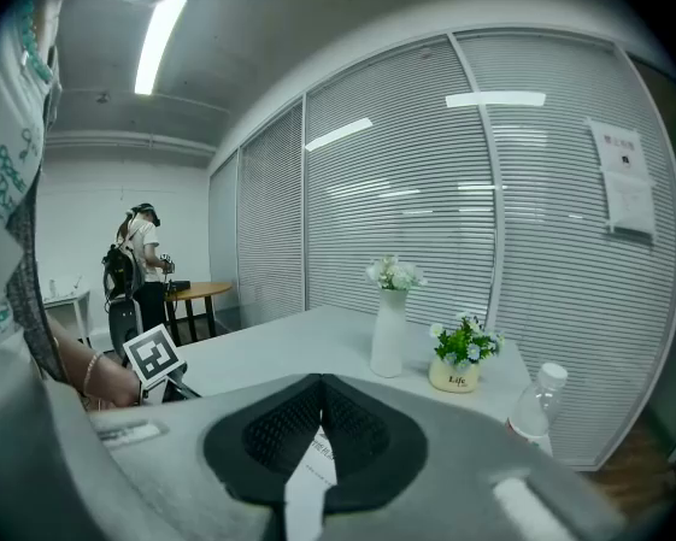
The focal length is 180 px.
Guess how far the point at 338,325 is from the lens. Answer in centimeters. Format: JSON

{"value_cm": 81.7}

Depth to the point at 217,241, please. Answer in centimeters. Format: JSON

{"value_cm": 228.4}

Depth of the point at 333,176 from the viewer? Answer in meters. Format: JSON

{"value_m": 1.108}

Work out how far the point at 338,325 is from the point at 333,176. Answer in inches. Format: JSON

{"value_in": 35.8}

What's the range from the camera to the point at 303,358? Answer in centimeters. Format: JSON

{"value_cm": 52.5}

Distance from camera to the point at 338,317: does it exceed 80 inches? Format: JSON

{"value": false}

